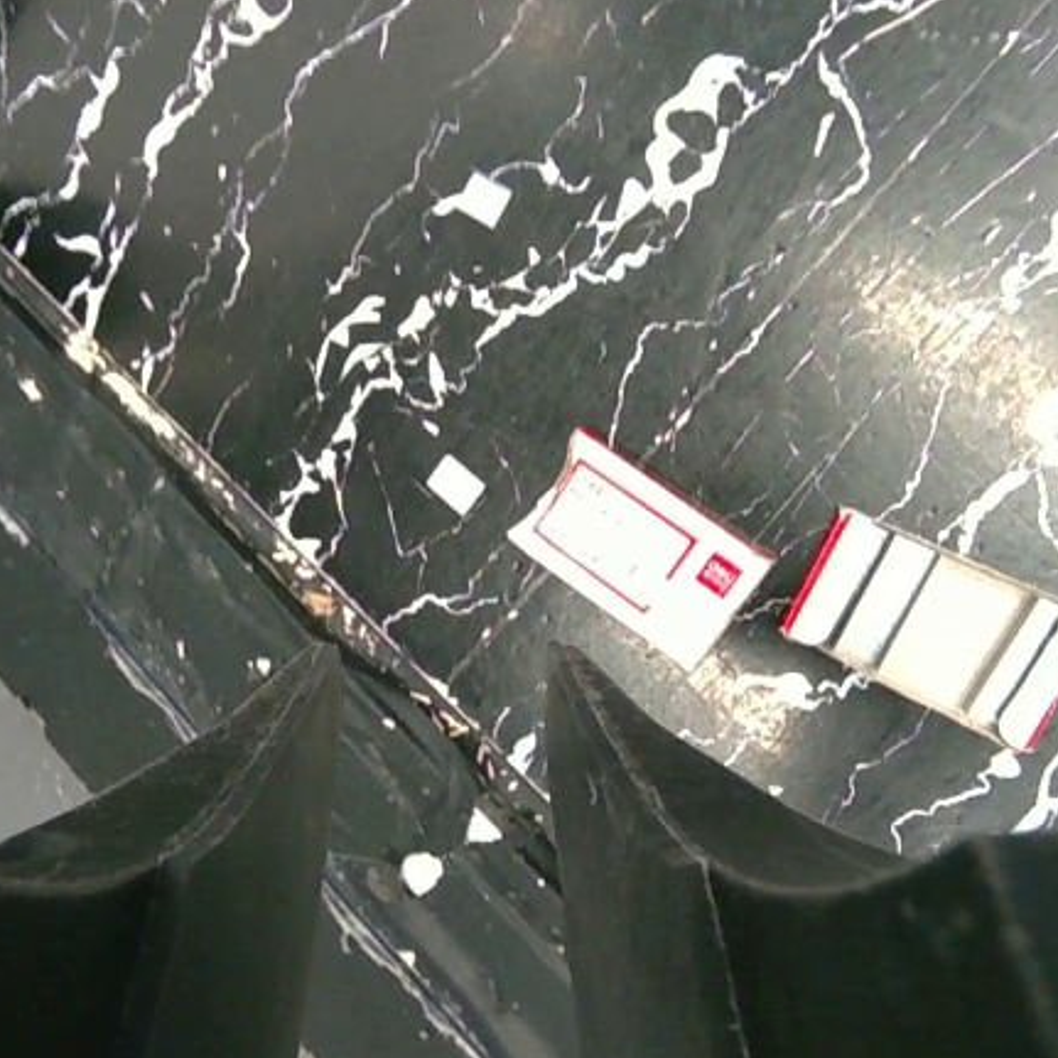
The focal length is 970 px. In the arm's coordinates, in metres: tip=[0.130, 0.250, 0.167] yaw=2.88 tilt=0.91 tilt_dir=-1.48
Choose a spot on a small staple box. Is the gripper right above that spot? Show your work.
Small staple box: at (639, 548)
Where the gripper would land: (640, 594)
Gap right in the image ~ 0.000 m
Gap up in the image ~ 0.013 m
Image right, in the arm's axes = (cos(yaw), sin(yaw)) = (cos(2.88), sin(2.88)) = (-0.966, 0.259)
Image up, in the arm's axes = (-sin(yaw), cos(yaw)) = (-0.259, -0.966)
Move = gap right * image right + gap up * image up = 0.000 * (-0.966, 0.259) + 0.013 * (-0.259, -0.966) = (-0.003, -0.013) m
Target = tip + move = (0.130, 0.250) + (-0.003, -0.013) = (0.127, 0.237) m
Distance to move = sqrt((-0.003)**2 + (-0.013)**2) = 0.013 m
Lined up (within 0.02 m)? 0.013 < 0.02, so yes
